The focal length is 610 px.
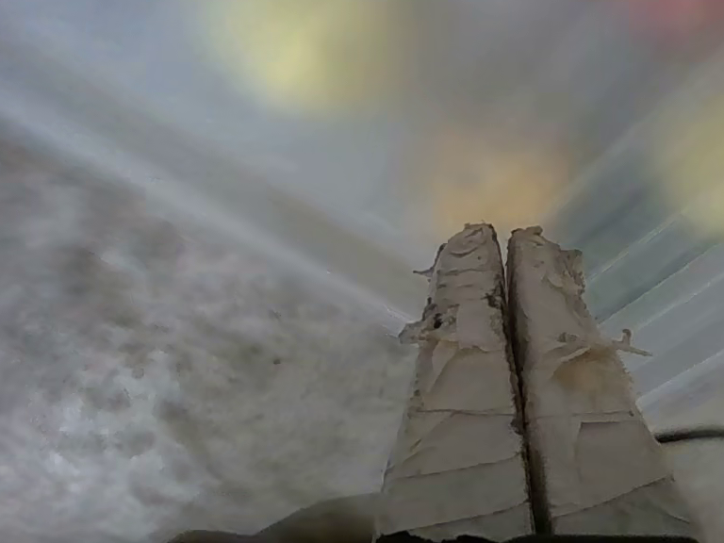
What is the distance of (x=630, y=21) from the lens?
0.216 metres

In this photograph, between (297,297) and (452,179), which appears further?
(297,297)

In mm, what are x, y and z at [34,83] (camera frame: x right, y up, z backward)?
(-129, 75, -265)

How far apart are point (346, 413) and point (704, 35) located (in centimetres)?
28.6

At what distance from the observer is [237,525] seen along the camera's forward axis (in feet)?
1.652

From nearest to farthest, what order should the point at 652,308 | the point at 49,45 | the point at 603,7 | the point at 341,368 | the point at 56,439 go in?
the point at 603,7
the point at 49,45
the point at 652,308
the point at 341,368
the point at 56,439

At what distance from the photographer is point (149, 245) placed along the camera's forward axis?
12.39 inches

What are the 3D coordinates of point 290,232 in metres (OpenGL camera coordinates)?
(-0.033, 0.018, -0.298)

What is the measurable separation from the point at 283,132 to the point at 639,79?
14.8 cm

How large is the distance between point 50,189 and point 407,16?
182mm

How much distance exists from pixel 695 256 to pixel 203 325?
0.263m

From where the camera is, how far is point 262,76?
0.250 m

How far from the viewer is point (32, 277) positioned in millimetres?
339

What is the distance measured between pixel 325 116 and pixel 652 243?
0.166 m

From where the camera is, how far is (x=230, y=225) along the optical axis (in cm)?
30.0

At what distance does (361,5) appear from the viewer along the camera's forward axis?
226 mm

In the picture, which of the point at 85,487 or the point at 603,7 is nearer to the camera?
the point at 603,7

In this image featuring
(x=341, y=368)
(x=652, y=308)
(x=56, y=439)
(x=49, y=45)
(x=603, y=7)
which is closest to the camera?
(x=603, y=7)

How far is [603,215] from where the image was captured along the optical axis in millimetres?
274

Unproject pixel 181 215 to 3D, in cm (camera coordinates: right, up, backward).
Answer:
(-8.3, 2.6, -30.0)

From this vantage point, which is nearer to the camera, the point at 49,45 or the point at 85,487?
the point at 49,45

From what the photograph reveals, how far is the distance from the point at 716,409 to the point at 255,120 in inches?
12.61

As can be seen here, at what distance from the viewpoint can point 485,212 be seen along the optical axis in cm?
27.9
